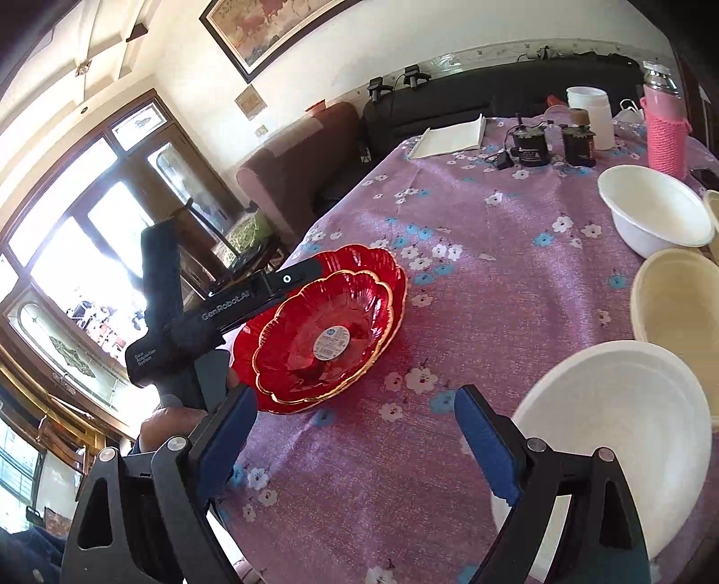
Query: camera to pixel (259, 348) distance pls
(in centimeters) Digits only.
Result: 30.1
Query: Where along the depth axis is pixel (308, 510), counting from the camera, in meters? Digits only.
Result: 0.174
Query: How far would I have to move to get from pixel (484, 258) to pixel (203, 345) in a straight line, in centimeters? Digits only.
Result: 26.4
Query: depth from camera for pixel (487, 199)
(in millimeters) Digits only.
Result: 321
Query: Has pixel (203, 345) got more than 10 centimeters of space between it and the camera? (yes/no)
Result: Yes
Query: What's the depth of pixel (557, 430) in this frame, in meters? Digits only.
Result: 0.115
